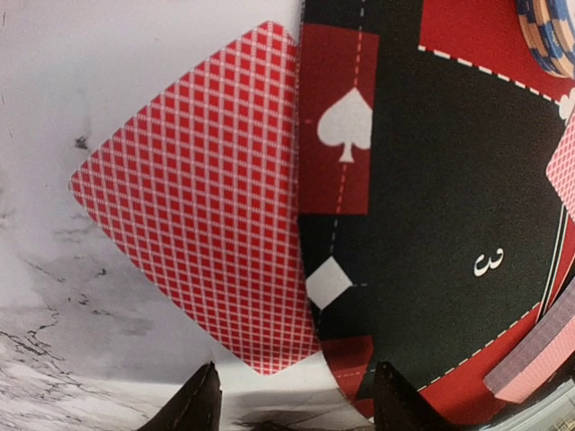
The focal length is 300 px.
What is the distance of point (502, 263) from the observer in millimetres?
92

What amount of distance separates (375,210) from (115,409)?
0.13m

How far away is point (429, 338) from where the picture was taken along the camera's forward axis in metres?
0.10

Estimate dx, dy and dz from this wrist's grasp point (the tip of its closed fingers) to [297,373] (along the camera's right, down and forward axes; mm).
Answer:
(1, 1, 6)

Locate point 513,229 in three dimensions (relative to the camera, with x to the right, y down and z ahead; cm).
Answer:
(7.6, 0.3, 8.6)

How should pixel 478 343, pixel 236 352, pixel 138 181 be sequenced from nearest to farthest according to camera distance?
pixel 138 181, pixel 236 352, pixel 478 343

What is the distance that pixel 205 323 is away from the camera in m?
0.08

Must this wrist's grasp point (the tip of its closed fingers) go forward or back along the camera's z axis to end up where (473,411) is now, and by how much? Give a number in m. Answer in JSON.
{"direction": "forward", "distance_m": 0.059}

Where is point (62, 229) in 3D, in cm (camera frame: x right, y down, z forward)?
(-6.1, 0.2, 6.4)

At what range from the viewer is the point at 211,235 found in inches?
2.83

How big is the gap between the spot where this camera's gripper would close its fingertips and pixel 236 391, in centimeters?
2.5

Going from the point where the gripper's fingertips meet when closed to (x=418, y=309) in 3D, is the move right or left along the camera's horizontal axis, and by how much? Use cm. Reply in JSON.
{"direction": "right", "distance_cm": 4.1}

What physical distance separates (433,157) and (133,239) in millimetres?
78

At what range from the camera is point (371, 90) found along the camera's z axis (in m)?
0.06

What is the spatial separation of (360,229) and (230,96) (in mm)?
44

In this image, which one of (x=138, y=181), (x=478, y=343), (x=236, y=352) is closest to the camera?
(x=138, y=181)

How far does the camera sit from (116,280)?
0.07 metres

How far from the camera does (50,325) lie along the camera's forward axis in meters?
0.08

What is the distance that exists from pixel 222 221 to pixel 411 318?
69 mm

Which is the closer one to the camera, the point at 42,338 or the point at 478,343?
the point at 42,338

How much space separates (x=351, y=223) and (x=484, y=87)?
0.05m

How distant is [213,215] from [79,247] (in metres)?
0.04

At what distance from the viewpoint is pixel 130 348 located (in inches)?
3.30

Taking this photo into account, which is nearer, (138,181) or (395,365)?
(138,181)

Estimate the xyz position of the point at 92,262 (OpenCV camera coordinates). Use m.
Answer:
(-0.055, 0.011, 0.069)

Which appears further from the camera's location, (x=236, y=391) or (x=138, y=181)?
(x=236, y=391)

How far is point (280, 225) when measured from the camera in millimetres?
74
